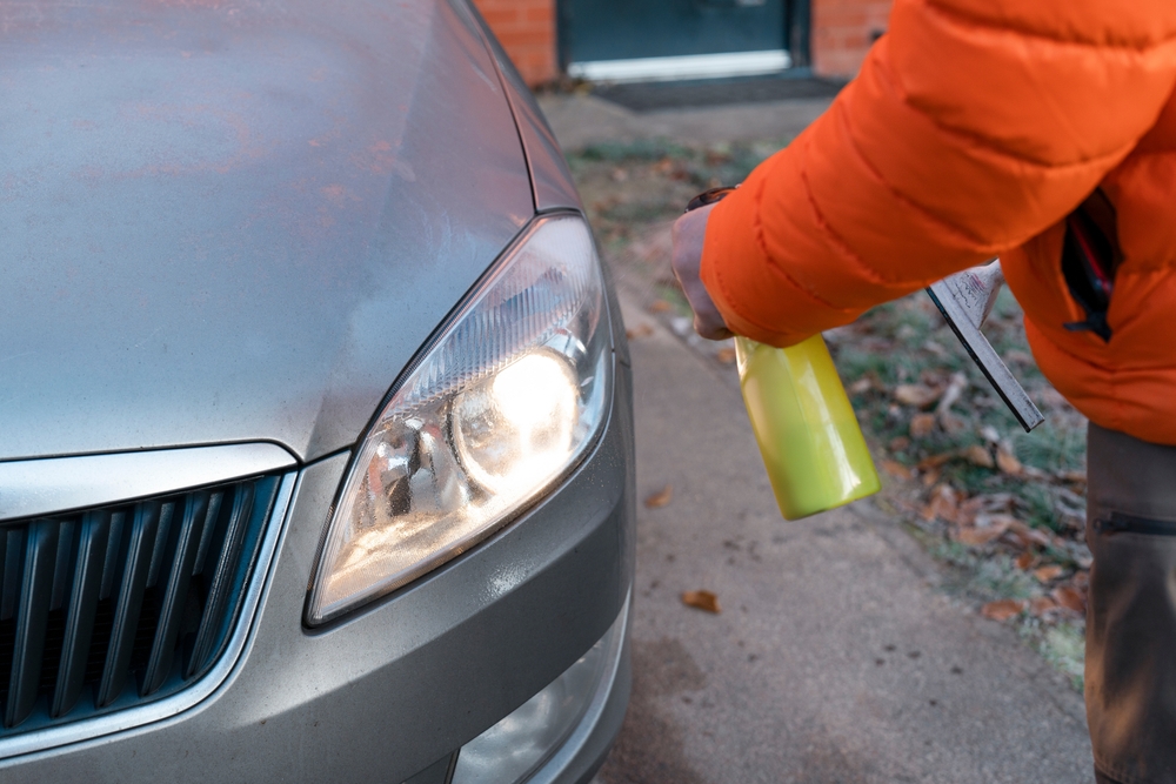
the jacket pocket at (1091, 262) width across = 0.04 m
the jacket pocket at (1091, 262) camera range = 1.16 m
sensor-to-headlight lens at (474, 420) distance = 1.36 m
